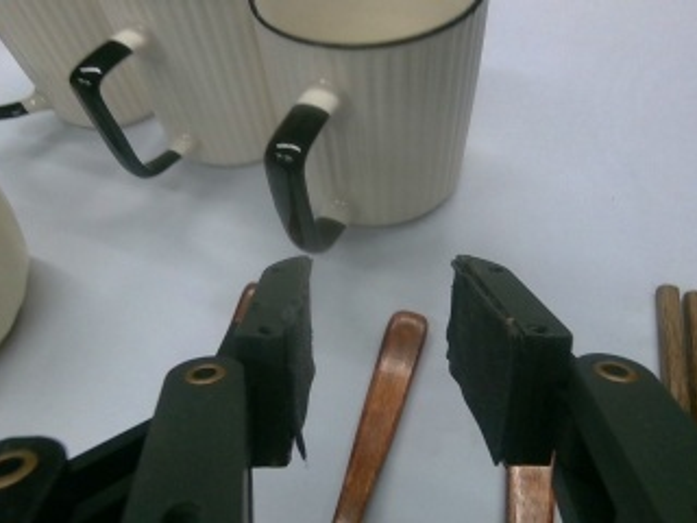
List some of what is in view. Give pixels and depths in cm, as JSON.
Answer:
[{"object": "spoon handle", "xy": [384, 397], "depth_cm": 17.5}]

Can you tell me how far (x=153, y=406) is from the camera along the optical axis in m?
0.184

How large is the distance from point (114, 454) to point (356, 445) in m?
0.116

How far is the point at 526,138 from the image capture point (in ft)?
0.833

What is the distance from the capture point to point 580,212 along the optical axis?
223 mm

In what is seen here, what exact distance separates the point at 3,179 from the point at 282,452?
278mm

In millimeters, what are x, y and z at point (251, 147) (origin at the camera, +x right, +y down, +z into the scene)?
(-50, -58, 241)

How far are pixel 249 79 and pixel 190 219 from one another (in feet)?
0.246

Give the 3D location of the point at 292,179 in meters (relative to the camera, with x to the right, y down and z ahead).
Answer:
(-0.017, -0.026, 0.148)

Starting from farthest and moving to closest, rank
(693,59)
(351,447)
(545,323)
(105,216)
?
(693,59) > (105,216) > (351,447) > (545,323)

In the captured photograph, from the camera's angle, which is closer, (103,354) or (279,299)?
(279,299)

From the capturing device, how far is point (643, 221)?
0.712 ft

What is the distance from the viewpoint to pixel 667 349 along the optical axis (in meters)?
0.177

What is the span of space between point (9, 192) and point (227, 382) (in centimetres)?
26.5

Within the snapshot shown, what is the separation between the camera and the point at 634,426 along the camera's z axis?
5.8 centimetres

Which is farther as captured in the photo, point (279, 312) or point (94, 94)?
point (94, 94)

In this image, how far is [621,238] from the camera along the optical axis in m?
0.213

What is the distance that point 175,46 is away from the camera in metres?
0.192
